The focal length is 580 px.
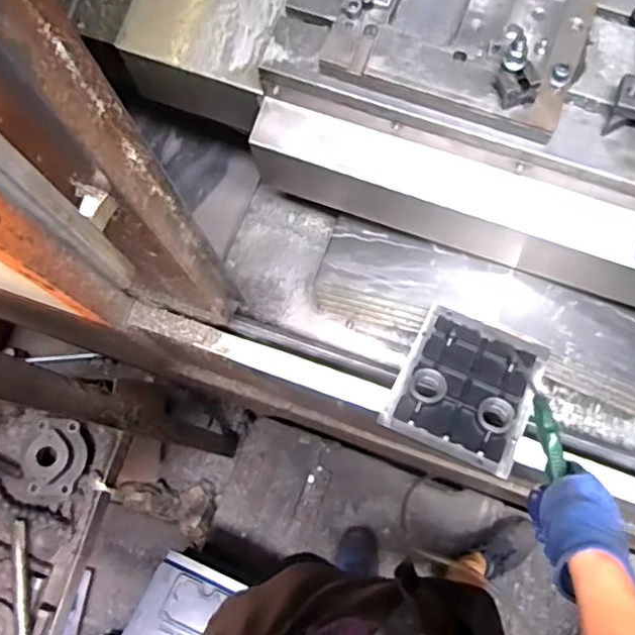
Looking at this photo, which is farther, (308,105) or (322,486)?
(322,486)

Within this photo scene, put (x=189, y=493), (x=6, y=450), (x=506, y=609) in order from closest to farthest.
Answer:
(x=6, y=450)
(x=506, y=609)
(x=189, y=493)

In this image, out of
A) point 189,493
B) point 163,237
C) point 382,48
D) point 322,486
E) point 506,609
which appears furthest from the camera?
point 189,493

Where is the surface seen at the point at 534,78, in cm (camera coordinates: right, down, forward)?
(27.8, -29.8, 76.6)

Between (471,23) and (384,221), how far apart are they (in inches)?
13.74

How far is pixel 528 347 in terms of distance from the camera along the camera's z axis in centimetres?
90.5

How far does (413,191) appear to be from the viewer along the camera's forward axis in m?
0.929

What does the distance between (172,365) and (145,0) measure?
1.930 feet

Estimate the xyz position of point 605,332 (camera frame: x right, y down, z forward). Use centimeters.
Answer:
(49.6, 2.9, 97.3)

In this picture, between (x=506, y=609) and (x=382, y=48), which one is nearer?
(x=382, y=48)

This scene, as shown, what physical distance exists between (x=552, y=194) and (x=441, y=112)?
22.3cm

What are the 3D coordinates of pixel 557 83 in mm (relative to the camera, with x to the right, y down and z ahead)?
(319, -302, 791)

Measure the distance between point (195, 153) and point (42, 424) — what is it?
2.241 feet

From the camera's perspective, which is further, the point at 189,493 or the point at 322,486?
the point at 189,493

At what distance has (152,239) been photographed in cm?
69.7

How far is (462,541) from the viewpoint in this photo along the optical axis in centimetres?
125.6

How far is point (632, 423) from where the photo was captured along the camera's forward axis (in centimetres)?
104.4

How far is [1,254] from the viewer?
0.686 meters

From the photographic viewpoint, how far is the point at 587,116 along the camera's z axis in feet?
2.628

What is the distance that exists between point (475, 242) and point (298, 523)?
73.7cm

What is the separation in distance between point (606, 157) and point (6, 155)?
0.700 metres

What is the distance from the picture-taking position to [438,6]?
0.879 meters

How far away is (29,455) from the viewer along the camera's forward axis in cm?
90.3
